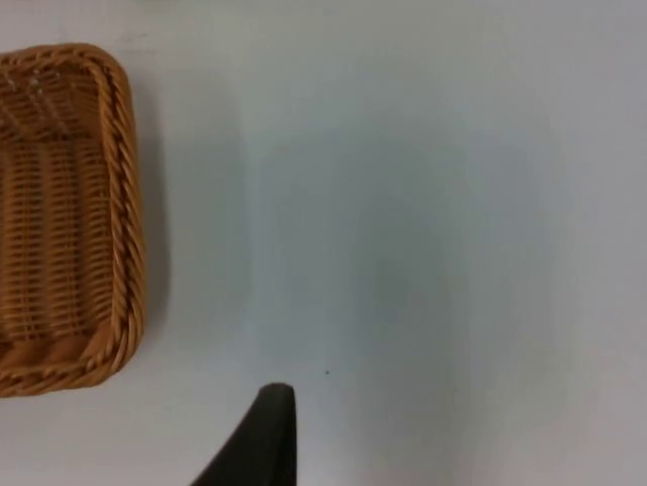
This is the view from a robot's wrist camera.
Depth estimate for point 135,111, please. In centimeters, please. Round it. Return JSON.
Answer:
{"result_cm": 41}
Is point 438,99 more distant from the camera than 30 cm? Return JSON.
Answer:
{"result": true}
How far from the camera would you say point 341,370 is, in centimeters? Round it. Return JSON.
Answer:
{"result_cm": 36}
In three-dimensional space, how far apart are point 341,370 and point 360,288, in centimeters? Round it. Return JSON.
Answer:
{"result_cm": 5}
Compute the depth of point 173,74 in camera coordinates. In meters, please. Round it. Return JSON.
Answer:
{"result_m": 0.42}
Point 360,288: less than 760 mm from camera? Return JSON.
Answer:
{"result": true}
